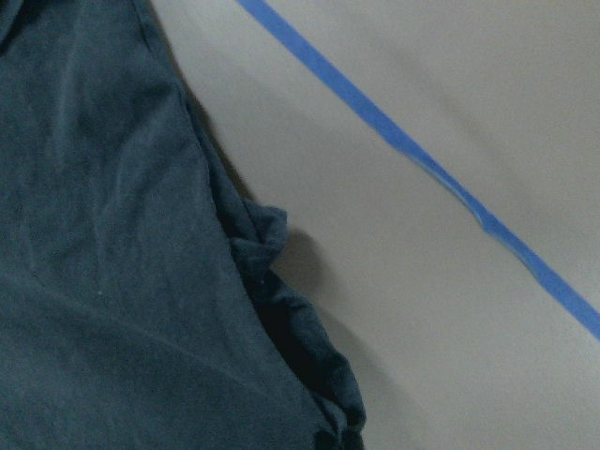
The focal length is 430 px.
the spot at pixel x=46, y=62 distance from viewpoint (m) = 0.237
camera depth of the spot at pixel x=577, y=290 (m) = 0.222
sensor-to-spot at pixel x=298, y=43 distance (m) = 0.223
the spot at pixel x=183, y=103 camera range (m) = 0.229
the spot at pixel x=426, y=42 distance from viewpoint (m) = 0.216
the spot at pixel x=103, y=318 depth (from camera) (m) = 0.231
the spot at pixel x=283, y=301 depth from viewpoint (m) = 0.220
